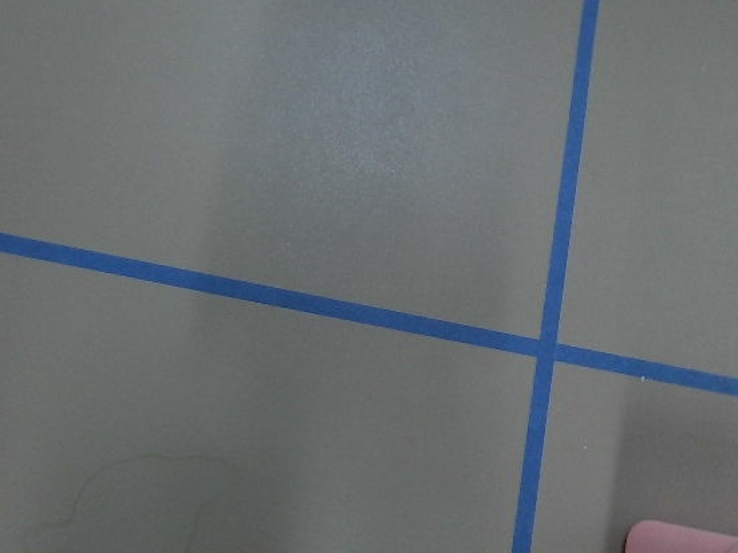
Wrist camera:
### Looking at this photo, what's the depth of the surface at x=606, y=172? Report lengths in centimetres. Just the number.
36.9

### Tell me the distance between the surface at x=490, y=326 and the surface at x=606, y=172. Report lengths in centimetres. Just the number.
11.7

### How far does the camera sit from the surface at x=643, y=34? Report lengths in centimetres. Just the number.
39.0

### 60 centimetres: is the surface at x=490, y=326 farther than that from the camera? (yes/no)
no

